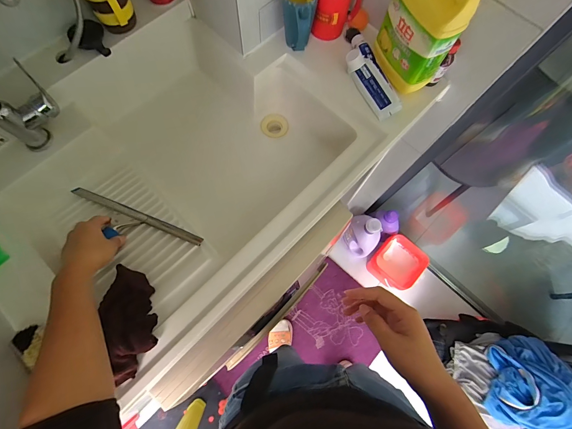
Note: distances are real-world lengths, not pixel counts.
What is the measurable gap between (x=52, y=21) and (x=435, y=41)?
73.0 cm

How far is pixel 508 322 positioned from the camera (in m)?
1.422

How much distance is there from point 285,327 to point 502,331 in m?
1.005

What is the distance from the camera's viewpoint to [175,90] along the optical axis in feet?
2.542

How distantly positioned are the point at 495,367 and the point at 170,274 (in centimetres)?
134.2

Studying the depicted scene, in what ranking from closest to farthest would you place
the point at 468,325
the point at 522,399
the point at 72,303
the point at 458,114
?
the point at 72,303, the point at 458,114, the point at 522,399, the point at 468,325

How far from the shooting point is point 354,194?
1382 mm

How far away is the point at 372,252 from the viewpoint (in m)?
1.462

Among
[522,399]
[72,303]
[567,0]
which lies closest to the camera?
[72,303]

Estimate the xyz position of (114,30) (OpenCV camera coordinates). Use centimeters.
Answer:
(-37.1, -39.7, 61.7)

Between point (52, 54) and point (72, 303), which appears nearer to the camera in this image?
point (72, 303)

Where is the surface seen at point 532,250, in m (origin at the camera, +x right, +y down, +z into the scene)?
(1.240, 0.182, 1.472)

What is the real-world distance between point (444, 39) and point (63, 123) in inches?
30.41

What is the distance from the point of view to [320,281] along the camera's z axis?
1.550m

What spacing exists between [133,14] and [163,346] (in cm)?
68.0

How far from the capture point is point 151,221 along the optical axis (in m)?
0.582

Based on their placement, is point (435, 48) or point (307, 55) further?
point (307, 55)

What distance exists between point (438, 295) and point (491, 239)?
43.4 cm

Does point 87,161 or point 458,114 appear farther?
point 458,114

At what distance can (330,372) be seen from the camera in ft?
1.594

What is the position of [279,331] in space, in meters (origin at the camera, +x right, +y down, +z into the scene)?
(-0.031, 0.572, 1.403)

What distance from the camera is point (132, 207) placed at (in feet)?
2.020

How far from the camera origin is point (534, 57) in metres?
0.609
